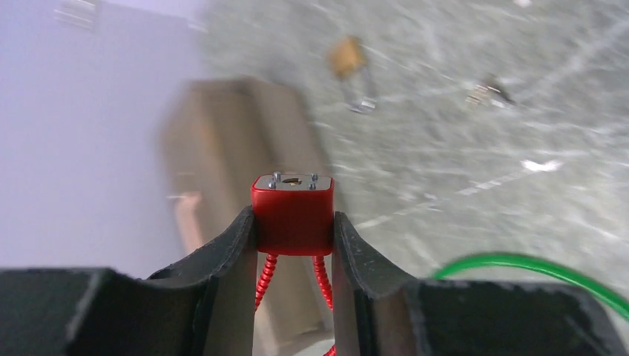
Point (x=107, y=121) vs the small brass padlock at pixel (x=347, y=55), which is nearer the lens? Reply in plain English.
The small brass padlock at pixel (x=347, y=55) is closer.
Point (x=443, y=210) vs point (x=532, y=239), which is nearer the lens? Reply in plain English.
Point (x=532, y=239) is closer.
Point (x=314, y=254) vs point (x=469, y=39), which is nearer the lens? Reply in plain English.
Point (x=314, y=254) is closer.
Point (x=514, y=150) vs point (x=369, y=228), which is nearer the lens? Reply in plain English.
Point (x=514, y=150) is closer.
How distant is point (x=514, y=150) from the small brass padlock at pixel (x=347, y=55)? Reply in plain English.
Straight line: 10.6in.
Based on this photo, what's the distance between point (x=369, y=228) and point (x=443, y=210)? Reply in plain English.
Estimated: 5.2in.
